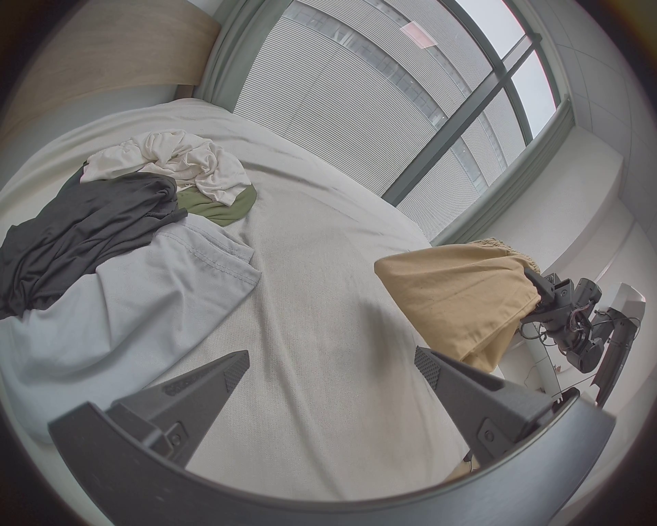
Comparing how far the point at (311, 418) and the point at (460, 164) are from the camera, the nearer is the point at (311, 418).
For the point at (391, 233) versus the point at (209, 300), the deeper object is the point at (391, 233).
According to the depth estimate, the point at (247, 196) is 34.0 centimeters from the camera.
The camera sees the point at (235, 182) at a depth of 31.7 centimeters.
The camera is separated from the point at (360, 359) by 26.6 centimeters.
